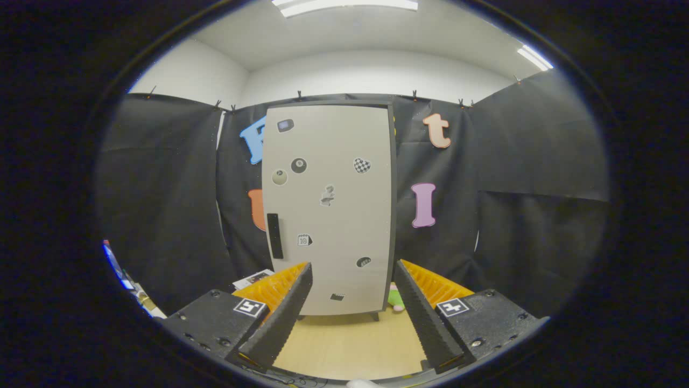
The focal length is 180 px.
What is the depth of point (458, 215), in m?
1.02
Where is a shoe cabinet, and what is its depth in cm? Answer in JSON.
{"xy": [331, 207], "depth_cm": 48.8}
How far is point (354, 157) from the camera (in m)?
0.47
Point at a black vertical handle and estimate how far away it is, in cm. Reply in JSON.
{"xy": [275, 236], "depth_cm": 47.4}
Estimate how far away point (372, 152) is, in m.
0.47
